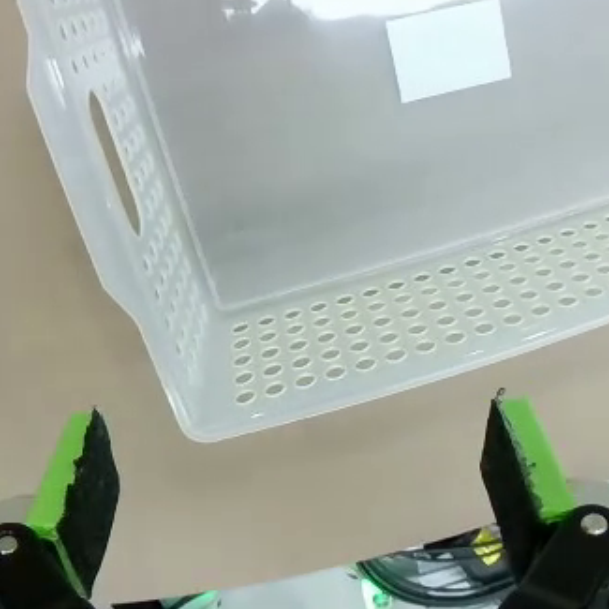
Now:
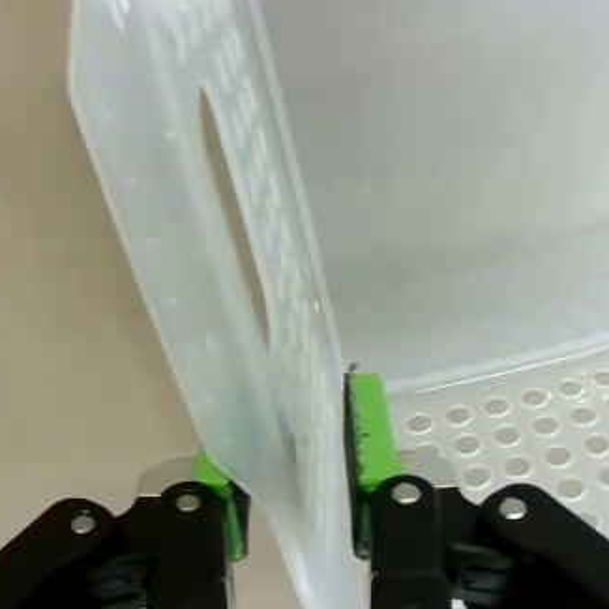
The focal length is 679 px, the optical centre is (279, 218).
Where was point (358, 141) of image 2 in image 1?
[206, 130]
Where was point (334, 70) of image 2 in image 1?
[187, 89]
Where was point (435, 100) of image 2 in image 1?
[249, 102]
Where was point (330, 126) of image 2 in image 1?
[188, 123]
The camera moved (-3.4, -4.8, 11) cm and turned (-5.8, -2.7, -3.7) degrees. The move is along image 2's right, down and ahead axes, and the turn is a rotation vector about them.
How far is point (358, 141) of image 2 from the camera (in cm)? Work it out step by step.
In image 1: (206, 130)
Lens distortion: small
Corrected for the turn = (206, 130) rotated by (5.8, 2.7, 3.7) degrees = (245, 56)
Shift in x = 245 − 358 = -113 px
Pixels from centre = 245 − 279 = -34 px
Depth = (focal length × move right − pixels from centre × move ahead) / shift = (679 × (-3.4) − (-34) × 11) / (-113) = (-2308.6 − (-374)) / (-113) = -1934.6 / (-113) = 17.1 cm
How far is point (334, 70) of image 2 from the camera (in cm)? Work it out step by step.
In image 1: (187, 89)
Lens distortion: small
Corrected for the turn = (187, 89) rotated by (5.8, 2.7, 3.7) degrees = (228, 12)
Shift in x = 228 − 334 = -106 px
Pixels from centre = 228 − 279 = -51 px
Depth = (focal length × move right − pixels from centre × move ahead) / shift = (679 × (-3.4) − (-51) × 11) / (-106) = (-2308.6 − (-561)) / (-106) = -1747.6 / (-106) = 16.5 cm
